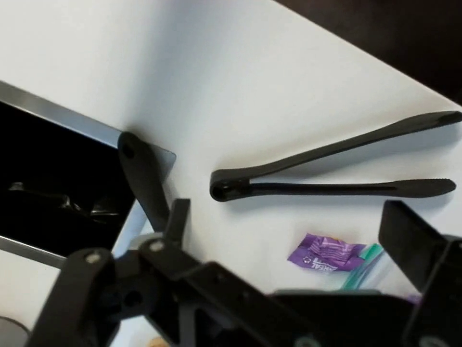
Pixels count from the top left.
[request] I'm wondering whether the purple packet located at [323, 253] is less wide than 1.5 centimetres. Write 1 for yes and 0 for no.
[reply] 0
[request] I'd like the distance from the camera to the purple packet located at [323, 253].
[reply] 37.2 centimetres.
